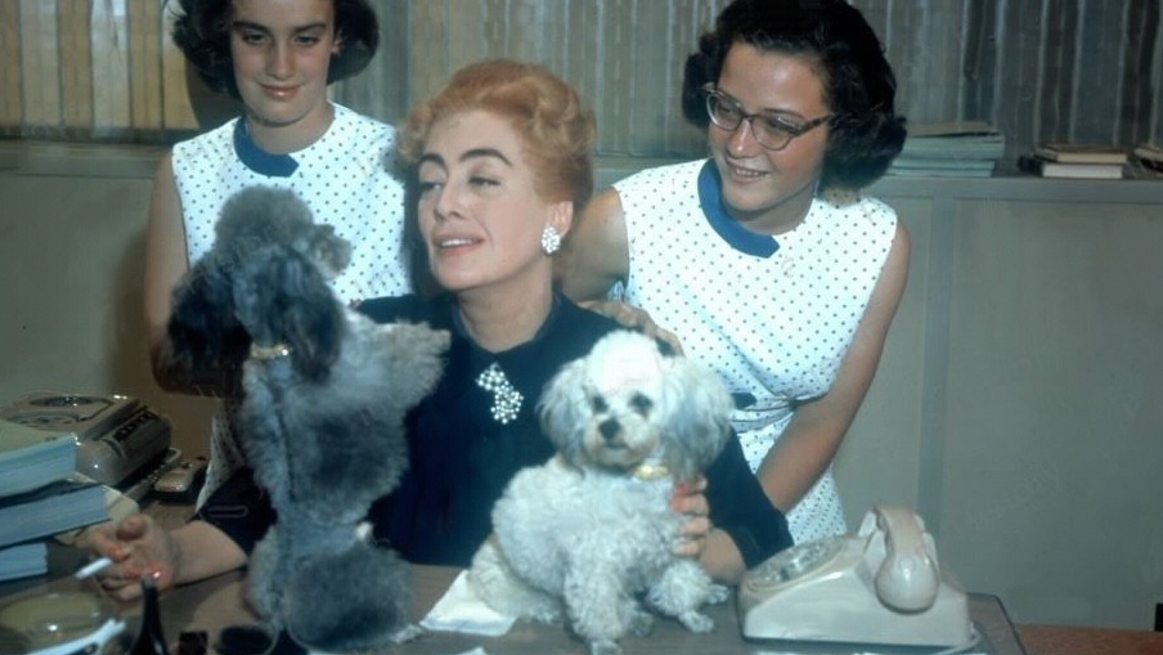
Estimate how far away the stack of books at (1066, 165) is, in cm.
232.6
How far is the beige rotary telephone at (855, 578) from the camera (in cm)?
131.1
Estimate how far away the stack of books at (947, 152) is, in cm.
218.4
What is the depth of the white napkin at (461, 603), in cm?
134.2
